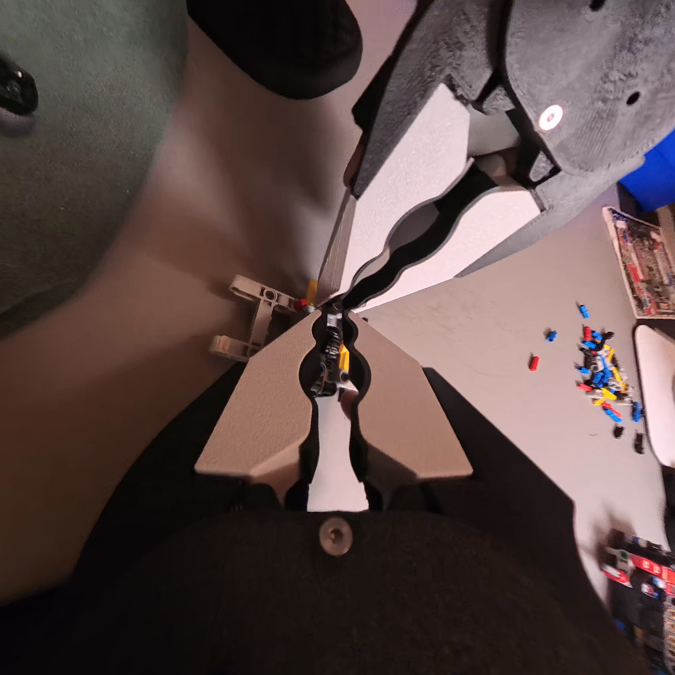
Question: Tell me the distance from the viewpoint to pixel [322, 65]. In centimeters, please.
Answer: 20.7 centimeters

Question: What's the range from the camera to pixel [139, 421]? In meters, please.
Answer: 0.129 meters

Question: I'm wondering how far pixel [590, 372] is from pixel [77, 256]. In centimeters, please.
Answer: 41.3 centimeters

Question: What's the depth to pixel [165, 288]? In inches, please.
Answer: 5.8 inches

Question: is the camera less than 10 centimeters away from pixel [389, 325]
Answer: nope

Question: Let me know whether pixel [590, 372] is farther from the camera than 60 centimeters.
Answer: nope

